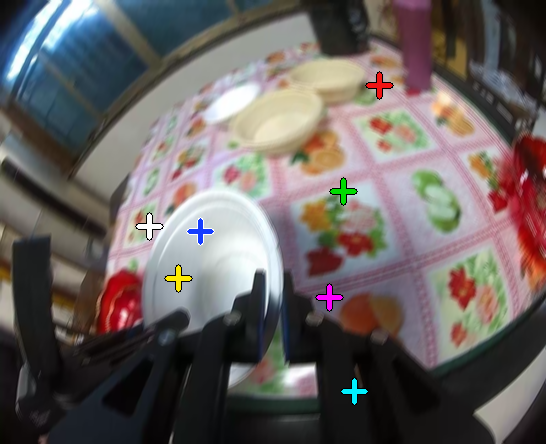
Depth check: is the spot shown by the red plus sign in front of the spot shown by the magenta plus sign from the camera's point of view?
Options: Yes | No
No
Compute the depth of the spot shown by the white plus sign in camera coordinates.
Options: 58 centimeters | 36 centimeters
36 centimeters
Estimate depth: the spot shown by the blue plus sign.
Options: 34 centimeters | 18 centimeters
18 centimeters
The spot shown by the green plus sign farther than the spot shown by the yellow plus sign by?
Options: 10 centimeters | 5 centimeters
5 centimeters
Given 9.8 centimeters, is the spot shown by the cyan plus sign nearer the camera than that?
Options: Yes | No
Yes
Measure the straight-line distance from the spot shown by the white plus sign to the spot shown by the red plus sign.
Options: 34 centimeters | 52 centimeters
52 centimeters
